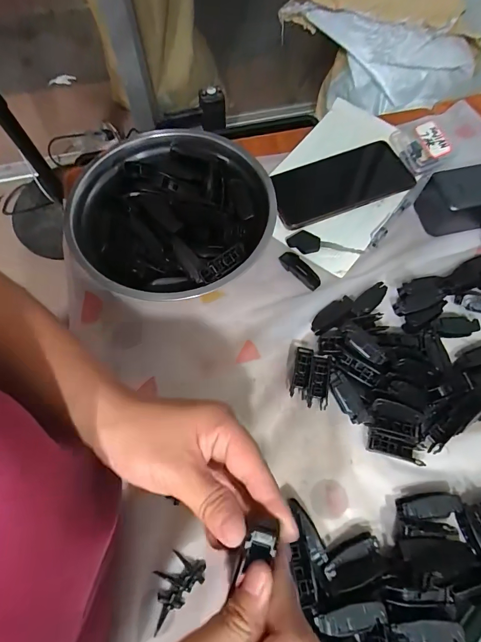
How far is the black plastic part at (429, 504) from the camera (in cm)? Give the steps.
Edges: (396, 508), (462, 503)
Actual span across the view ≈ 5.5 cm
Span in pixels = √((462 − 396)² + (508 − 503)²) = 66 px
Focal length ≈ 360 px
Distance = focal length × actual span ÷ span in pixels = 360 × 5.5 ÷ 66 = 30.0 cm
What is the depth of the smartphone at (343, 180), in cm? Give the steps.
Edges: (277, 211), (407, 169)
Actual span across the view ≈ 16.1 cm
Span in pixels = √((407 − 277)² + (211 − 169)²) = 137 px
Distance = focal length × actual span ÷ span in pixels = 360 × 16.1 ÷ 137 = 42.3 cm
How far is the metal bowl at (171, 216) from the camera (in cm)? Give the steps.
Edges: (64, 214), (277, 214)
Actual span across the view ≈ 22.2 cm
Span in pixels = 277 − 64 = 213 px
Distance = focal length × actual span ÷ span in pixels = 360 × 22.2 ÷ 213 = 37.5 cm
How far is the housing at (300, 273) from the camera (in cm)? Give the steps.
Edges: (282, 254), (318, 287)
Actual span across the view ≈ 5.2 cm
Span in pixels = √((318 − 282)² + (287 − 254)²) = 49 px
Distance = focal length × actual span ÷ span in pixels = 360 × 5.2 ÷ 49 = 38.2 cm
